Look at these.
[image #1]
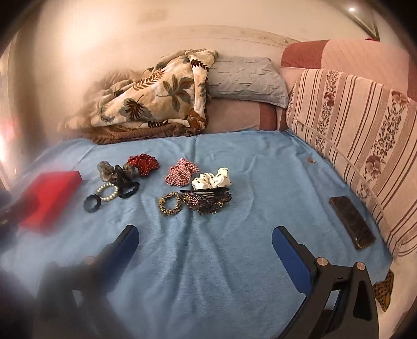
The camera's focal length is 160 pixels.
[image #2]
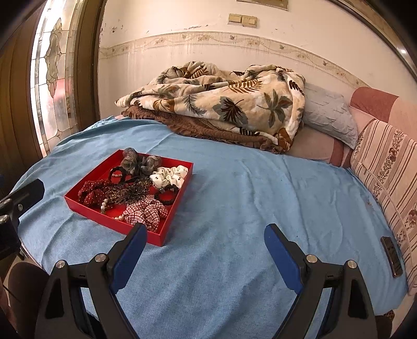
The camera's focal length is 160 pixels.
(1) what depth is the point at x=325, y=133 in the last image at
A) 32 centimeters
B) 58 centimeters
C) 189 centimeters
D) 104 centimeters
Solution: B
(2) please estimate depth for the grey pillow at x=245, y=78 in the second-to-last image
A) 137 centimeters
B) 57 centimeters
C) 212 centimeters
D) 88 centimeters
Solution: B
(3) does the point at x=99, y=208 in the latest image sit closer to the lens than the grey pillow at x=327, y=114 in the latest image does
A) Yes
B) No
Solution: A
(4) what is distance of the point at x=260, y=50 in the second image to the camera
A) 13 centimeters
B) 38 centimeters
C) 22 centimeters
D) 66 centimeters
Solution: D
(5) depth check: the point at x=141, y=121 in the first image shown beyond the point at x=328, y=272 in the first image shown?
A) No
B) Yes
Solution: B
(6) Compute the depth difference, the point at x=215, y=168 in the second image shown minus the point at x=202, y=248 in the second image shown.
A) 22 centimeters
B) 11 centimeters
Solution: A
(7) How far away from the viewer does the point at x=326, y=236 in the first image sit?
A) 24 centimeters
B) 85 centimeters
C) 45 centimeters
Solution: A
